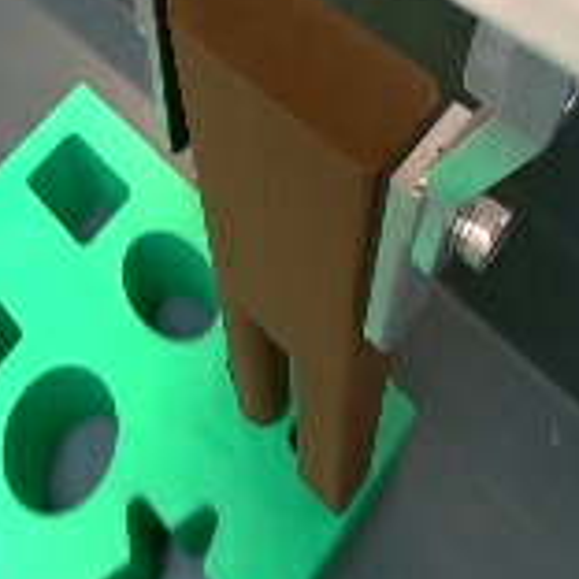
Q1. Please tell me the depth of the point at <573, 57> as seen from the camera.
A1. 7.1 centimetres

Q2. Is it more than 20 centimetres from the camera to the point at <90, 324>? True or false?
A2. True

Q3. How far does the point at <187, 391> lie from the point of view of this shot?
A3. 25.8 centimetres

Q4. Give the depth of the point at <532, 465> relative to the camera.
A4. 29.2 centimetres

